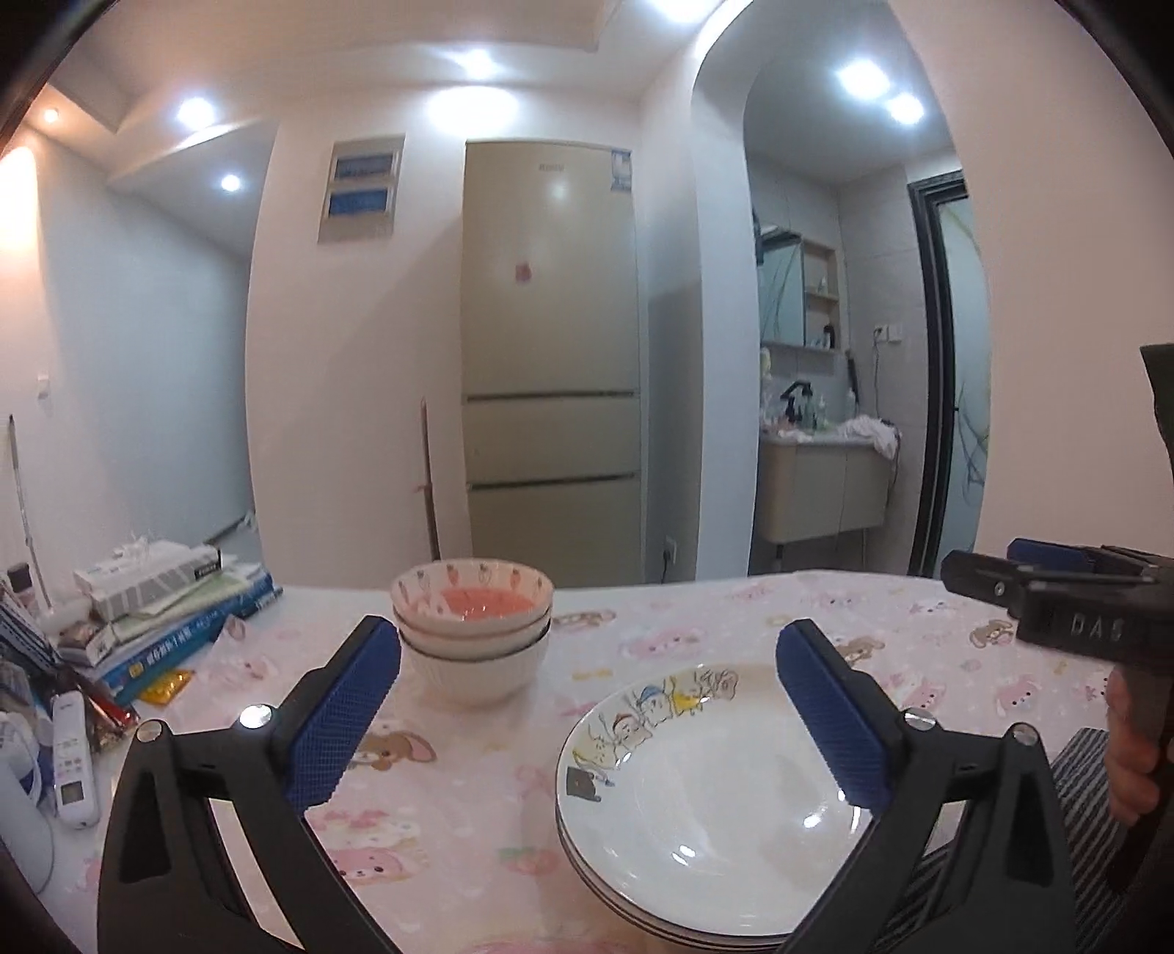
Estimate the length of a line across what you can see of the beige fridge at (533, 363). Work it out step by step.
Real size ≈ 50.4 cm
Opposite edges: (463, 365), (640, 362)
Apparent size = √((640 − 463)² + (365 − 362)²) = 177 px
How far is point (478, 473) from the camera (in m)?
1.225
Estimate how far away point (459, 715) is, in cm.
29.9
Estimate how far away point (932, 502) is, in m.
1.671
